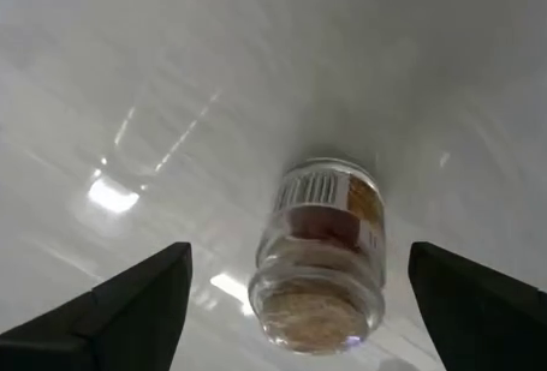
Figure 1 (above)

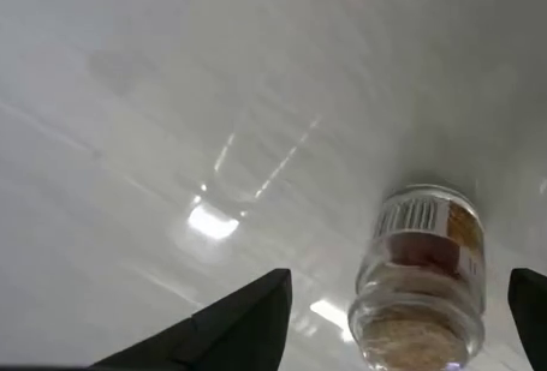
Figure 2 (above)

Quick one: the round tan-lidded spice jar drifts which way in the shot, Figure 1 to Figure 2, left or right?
right
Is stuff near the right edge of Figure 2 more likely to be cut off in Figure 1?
no
